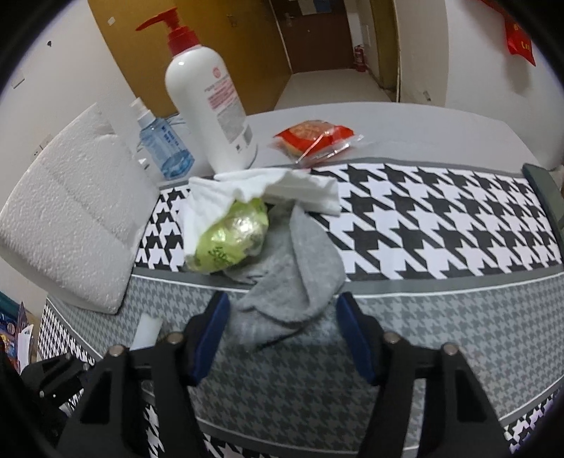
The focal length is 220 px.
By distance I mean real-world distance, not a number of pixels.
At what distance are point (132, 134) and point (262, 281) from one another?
4.975 ft

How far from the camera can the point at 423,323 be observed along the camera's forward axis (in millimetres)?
106

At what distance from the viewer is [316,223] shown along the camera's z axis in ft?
0.495

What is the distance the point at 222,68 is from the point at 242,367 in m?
0.246

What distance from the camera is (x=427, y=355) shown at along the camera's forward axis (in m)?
0.064

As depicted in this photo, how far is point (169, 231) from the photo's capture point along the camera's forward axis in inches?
8.20

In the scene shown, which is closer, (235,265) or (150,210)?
(235,265)

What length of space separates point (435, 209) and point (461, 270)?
56 mm

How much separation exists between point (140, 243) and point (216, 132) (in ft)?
0.500

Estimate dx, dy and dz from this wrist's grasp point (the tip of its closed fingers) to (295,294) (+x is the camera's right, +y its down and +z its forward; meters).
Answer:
(0.007, -0.002, 0.003)

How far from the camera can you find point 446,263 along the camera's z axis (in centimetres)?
12.0

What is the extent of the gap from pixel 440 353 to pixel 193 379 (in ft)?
0.313

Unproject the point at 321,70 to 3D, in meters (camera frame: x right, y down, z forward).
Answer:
(0.615, -2.661, 2.596)

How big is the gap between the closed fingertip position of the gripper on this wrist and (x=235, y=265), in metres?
0.044

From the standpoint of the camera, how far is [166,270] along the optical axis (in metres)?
0.180

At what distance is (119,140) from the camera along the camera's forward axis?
176 mm

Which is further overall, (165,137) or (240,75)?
(240,75)

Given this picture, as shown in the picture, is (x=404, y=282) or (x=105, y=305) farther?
(x=105, y=305)

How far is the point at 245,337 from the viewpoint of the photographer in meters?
0.131

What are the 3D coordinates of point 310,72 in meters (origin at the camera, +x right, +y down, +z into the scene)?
(0.441, -2.618, 2.619)

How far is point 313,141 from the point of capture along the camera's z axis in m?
0.189

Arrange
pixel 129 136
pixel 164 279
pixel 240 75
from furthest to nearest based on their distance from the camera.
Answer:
1. pixel 240 75
2. pixel 129 136
3. pixel 164 279

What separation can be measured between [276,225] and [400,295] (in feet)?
0.330

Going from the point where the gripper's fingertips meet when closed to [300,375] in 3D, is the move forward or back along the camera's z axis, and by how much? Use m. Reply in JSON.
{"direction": "back", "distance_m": 0.019}

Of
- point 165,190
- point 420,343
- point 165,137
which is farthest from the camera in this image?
point 165,190

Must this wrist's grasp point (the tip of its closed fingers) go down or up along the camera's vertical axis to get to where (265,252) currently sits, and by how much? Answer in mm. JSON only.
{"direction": "up", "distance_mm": 28}

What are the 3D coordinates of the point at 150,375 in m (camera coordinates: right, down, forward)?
(-0.052, 0.054, 0.061)
